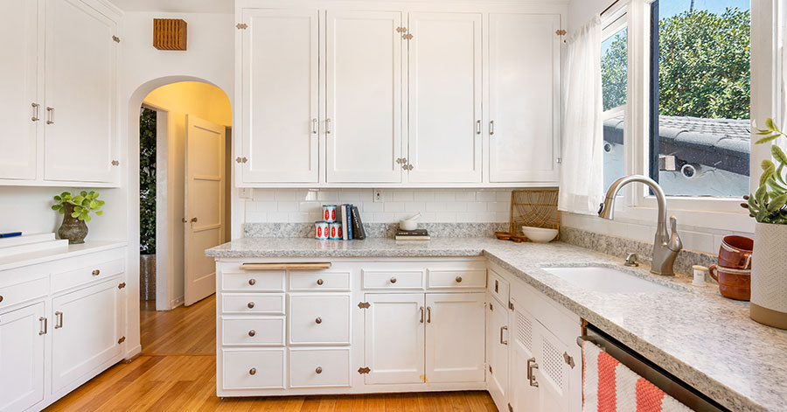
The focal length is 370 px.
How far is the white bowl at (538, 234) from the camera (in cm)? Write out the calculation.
Edges: (521, 230), (558, 234)
True size ≈ 25.4 cm
Apparent size = √((558 − 521)² + (234 − 230)²) = 37 px
Depth = focal length × true size / apparent size = 370 × 25.4 / 37 = 254.0 cm
